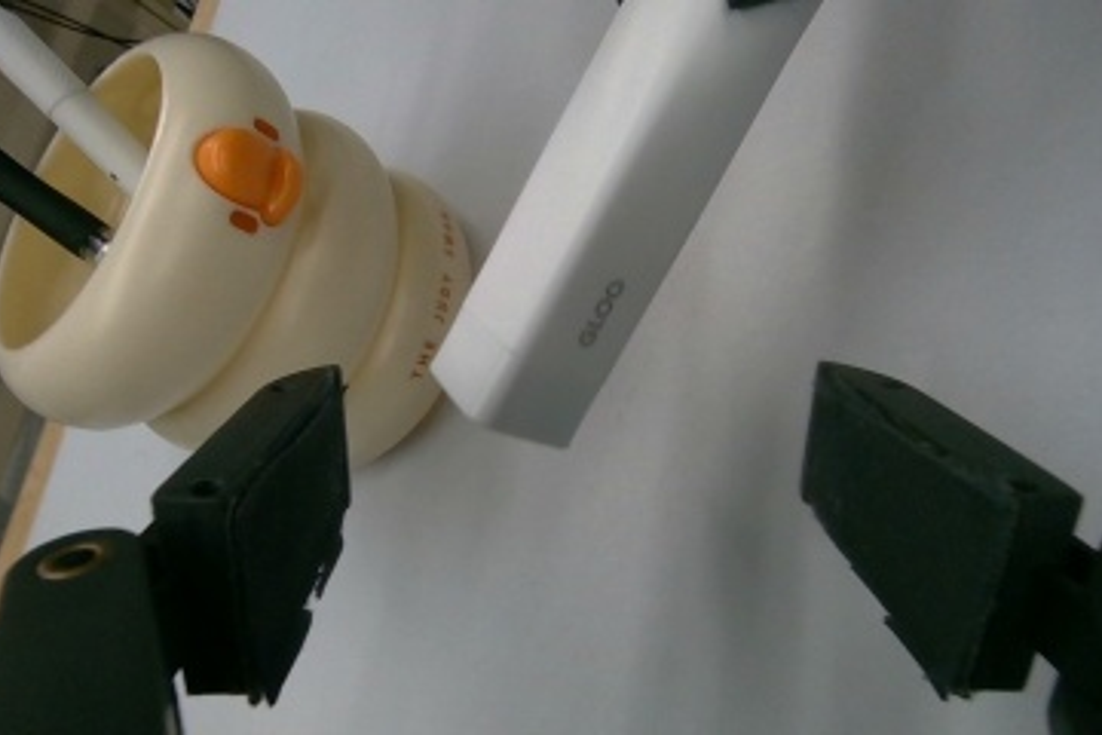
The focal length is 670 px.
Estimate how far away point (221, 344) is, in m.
0.15
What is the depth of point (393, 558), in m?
0.20
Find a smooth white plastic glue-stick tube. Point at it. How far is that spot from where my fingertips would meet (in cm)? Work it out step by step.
Where the fingertips would meet: pixel (565, 411), depth ~ 11.4 cm
Smooth white plastic glue-stick tube: pixel (690, 56), depth ~ 8.3 cm
Forward = object depth - fingertip depth = 8.3 - 11.4 = -3.1 cm
Right of the fingertips ~ 1.3 cm
Down from the fingertips ~ -4.6 cm
Straight-line distance = sqrt(forward**2 + right**2 + down**2) = sqrt((-3.1)**2 + 1.3**2 + (-4.6)**2) = 5.7 cm
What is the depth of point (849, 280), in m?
0.15
